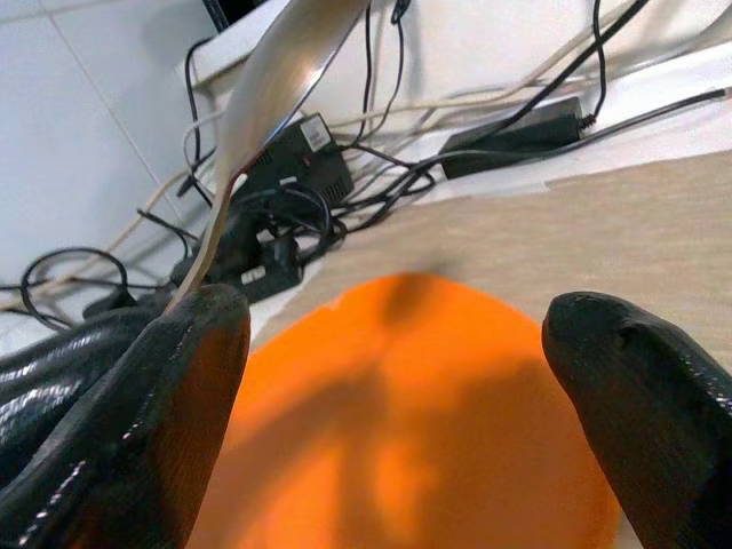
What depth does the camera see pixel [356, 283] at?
Approx. 35.8 cm.
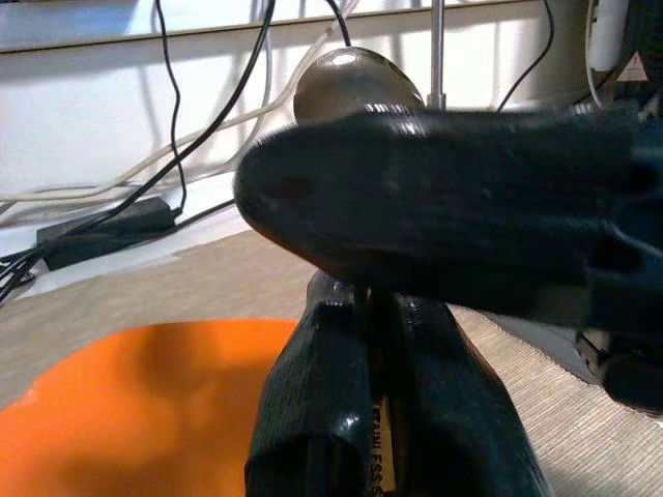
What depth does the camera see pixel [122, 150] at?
Approx. 47.5 cm.
